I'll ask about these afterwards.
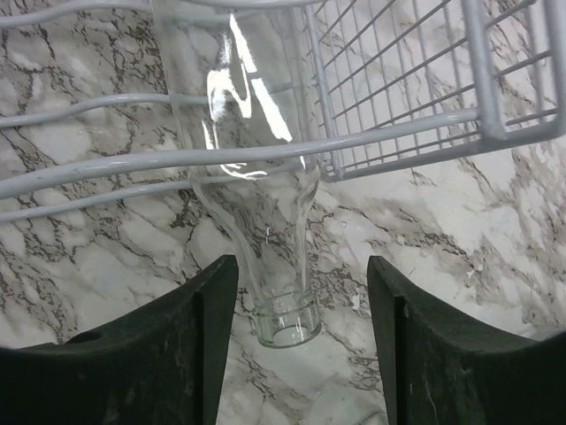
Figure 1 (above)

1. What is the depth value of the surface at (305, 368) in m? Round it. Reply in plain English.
I'd estimate 0.21 metres.
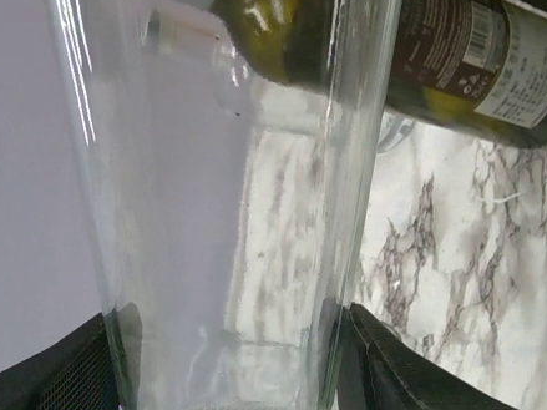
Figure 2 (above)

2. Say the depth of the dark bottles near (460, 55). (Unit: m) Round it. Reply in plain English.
The depth is 0.27 metres.
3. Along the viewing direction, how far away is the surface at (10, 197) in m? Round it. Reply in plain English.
The surface at (10, 197) sits about 0.62 metres away.
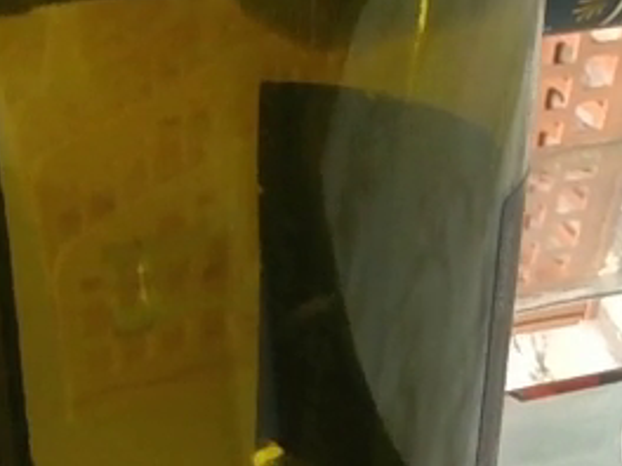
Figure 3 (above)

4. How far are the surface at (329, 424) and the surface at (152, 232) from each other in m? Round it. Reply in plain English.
~0.02 metres
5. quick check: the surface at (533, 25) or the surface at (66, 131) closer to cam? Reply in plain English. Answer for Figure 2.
The surface at (533, 25) is closest.
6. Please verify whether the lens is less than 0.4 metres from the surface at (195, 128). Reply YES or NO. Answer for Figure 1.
YES.
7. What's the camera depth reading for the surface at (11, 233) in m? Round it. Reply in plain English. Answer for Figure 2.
I'd say 0.62 metres.
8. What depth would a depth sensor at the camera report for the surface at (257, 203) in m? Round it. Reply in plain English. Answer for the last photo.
Close to 0.07 metres.
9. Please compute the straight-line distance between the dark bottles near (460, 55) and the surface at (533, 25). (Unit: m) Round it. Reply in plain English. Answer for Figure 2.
Roughly 0.05 metres in a straight line.
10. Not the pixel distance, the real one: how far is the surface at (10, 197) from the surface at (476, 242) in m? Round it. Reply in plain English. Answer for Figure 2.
My estimate is 0.51 metres.
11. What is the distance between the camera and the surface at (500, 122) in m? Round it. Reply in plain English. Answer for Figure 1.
0.09 metres from the camera.
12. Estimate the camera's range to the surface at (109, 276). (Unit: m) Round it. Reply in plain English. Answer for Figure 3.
I'd say 0.07 metres.
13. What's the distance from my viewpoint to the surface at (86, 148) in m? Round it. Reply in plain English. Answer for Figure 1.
Close to 0.19 metres.
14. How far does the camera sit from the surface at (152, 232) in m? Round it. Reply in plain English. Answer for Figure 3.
That's 0.07 metres.
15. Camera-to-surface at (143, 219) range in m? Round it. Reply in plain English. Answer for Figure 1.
Roughly 0.19 metres.
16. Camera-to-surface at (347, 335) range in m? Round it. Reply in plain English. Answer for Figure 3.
Roughly 0.08 metres from the viewpoint.
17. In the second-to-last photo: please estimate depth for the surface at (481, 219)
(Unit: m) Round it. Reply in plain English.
The depth is 0.38 metres.
